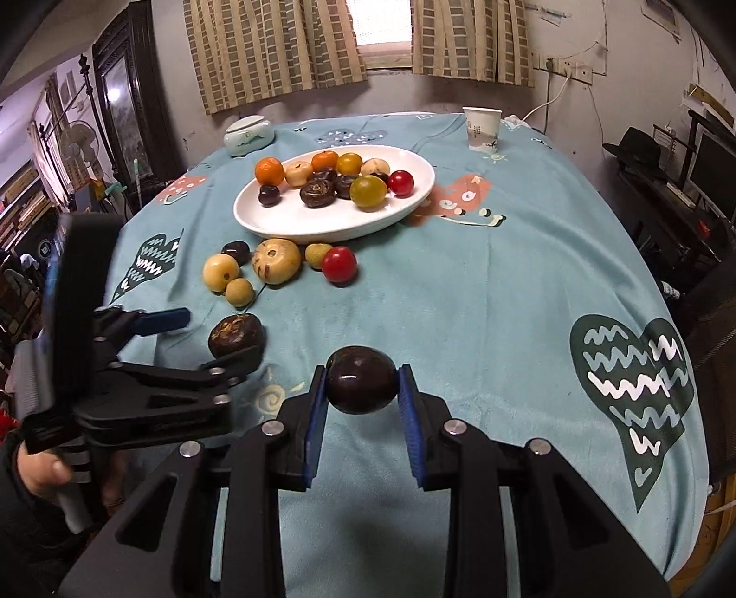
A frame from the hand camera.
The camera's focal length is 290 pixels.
- Which is the more faraway one, the smooth dark brown fruit seen at (361, 380) or the surface at (177, 156)? Tell me briefly.
- That would be the surface at (177, 156).
- Which one is closer up, the surface at (234, 471) or the surface at (330, 438)? Tell me briefly.
- The surface at (234, 471) is nearer.
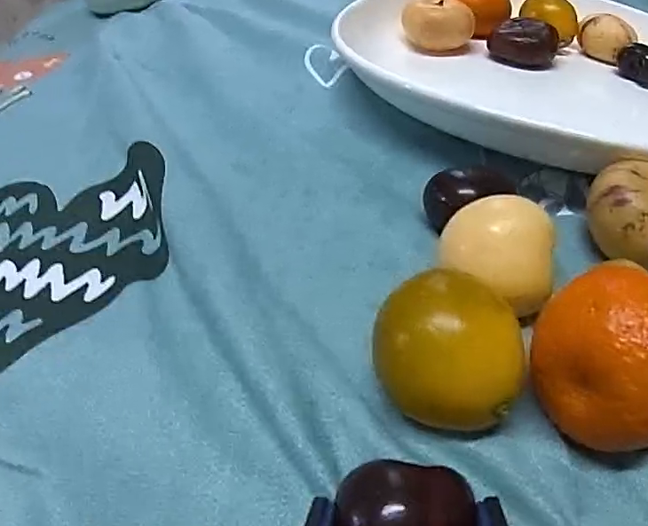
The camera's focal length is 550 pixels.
- Which is the more faraway one, the yellow-green fruit seen at (448, 349) or the teal patterned cloth seen at (92, 431)? Tell me briefly.
- That would be the teal patterned cloth.
- Which one is closer up, the surface at (594, 58) or the surface at (417, 510)? Tell me briefly.
- The surface at (417, 510) is nearer.
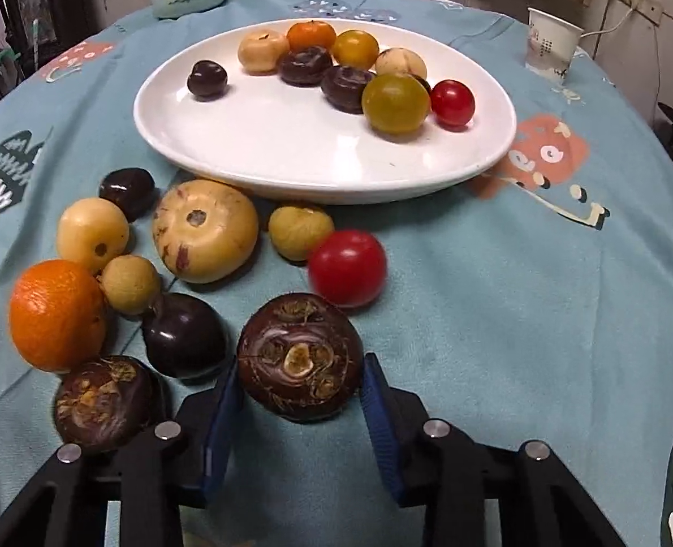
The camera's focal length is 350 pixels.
- Which is the more faraway one, the surface at (563, 112) or the counter seen at (507, 302)? Tell me briefly.
- That would be the surface at (563, 112).
- Which one is closer up, the red tomato seen at (346, 268) or the white plate seen at (309, 160)? Tell me briefly.
- The red tomato is nearer.
